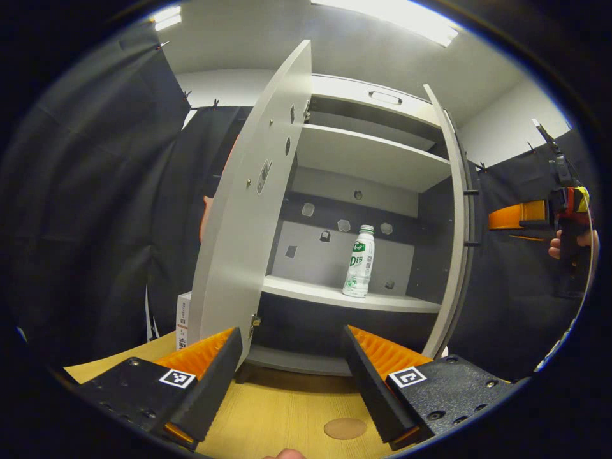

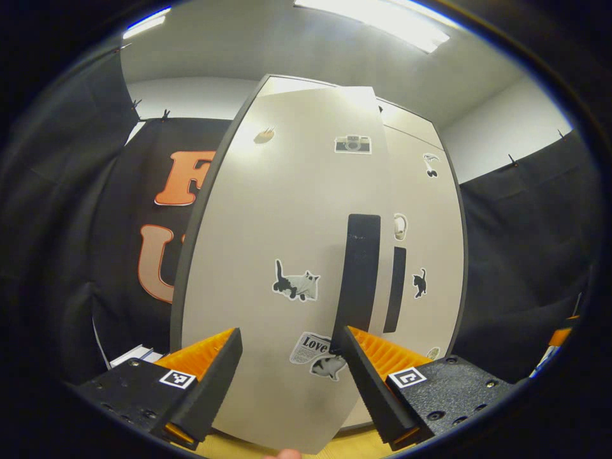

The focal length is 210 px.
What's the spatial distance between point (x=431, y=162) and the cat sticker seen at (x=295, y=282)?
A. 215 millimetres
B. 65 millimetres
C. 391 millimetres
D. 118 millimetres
C
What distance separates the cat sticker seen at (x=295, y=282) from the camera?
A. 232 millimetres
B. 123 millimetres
A
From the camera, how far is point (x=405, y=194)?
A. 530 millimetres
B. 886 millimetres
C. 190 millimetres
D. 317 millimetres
D
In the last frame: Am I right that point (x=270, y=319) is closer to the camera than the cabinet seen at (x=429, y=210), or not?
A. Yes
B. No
A
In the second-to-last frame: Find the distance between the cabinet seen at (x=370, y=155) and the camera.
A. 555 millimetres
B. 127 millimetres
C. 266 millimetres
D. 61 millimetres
A
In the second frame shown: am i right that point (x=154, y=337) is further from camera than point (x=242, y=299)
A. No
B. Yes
B
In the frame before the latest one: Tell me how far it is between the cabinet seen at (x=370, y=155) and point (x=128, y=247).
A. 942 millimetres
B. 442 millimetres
A
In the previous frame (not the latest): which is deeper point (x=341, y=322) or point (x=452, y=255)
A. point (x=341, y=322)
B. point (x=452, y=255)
A
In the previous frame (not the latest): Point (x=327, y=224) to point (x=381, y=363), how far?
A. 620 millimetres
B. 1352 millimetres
A
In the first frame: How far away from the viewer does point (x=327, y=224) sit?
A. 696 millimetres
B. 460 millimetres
A
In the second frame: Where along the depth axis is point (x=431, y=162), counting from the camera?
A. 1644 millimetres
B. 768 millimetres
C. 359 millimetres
C
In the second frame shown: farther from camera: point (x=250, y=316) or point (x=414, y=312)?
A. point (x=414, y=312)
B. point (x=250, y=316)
A
